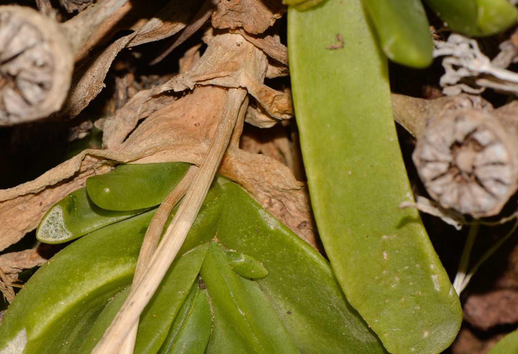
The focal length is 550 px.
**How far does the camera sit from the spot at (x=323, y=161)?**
69mm.

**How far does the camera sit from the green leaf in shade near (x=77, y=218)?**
75mm.

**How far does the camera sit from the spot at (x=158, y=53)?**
92mm.

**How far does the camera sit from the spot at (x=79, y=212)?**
75mm.

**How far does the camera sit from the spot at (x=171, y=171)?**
78mm.

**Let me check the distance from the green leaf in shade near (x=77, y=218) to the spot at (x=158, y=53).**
32mm.

